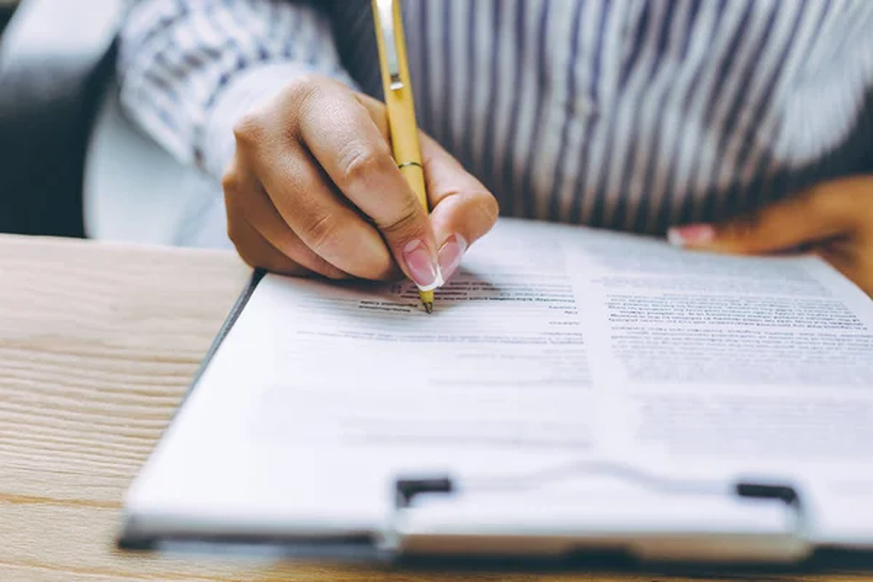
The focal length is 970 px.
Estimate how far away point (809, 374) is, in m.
0.289
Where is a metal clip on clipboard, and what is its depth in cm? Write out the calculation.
Position in the image: (600, 518)
Opposite edges: (393, 515), (803, 521)
Apparent size = sqrt((803 - 393)^2 + (521 - 515)^2) = 410 px
Actual size ≈ 10.0 cm
Depth = focal length * actual size / apparent size = 970 * 10.0 / 410 = 23.7 cm
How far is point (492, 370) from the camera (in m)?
0.286
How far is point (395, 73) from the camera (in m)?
0.334
